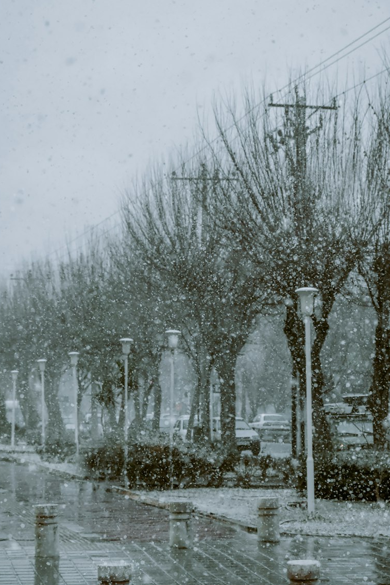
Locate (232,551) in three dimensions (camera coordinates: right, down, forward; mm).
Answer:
(506, 3533, 13388)

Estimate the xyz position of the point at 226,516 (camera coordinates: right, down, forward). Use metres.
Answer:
(0.56, 3.96, 17.36)

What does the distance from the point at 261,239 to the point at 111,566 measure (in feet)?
45.6

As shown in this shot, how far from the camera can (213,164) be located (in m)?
26.2

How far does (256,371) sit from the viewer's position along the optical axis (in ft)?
205

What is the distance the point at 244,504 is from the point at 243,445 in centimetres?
1661

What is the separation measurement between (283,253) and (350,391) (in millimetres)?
30378

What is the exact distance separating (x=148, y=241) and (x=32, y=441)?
2286cm

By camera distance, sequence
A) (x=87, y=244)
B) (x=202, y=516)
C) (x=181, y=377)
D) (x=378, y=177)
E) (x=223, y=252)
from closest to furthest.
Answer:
(x=202, y=516), (x=378, y=177), (x=223, y=252), (x=87, y=244), (x=181, y=377)

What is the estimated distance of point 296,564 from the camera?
8.55 metres

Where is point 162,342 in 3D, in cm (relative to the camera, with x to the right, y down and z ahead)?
(-118, 180, 3577)

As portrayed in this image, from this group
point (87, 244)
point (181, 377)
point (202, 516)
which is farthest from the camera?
point (181, 377)

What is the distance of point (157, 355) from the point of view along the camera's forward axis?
38.0m

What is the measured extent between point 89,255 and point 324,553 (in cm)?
3160

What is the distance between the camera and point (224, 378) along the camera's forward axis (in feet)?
92.1

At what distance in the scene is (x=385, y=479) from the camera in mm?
18406

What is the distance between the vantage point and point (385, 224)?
70.6 feet

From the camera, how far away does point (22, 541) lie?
47.9 ft

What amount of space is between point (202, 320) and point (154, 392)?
15283 mm

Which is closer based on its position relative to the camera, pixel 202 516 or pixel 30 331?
pixel 202 516

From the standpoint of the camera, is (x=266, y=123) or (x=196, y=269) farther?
(x=196, y=269)

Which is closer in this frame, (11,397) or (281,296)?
(281,296)

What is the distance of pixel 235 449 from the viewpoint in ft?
85.1
